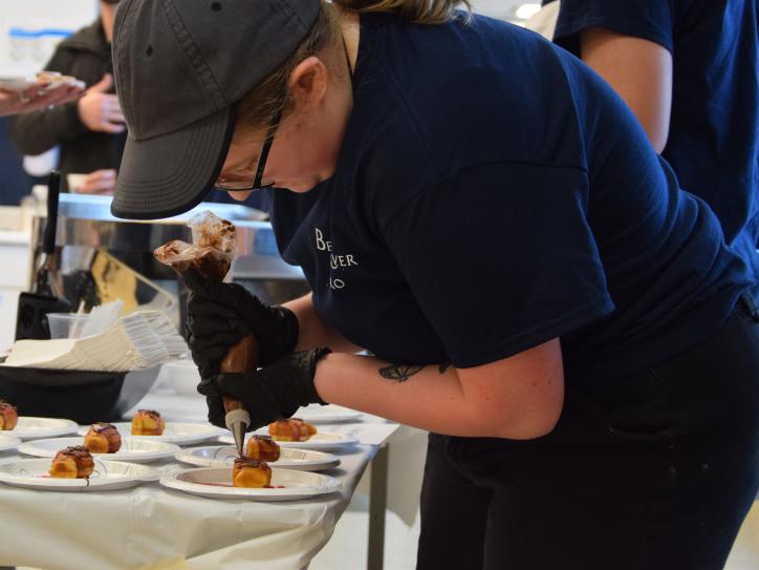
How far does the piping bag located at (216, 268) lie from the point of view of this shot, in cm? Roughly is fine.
181
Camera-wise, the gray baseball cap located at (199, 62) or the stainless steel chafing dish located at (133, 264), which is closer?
gray baseball cap
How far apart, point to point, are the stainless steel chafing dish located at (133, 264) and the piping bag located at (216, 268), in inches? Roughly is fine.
42
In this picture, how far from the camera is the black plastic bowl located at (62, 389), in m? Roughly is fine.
2.12
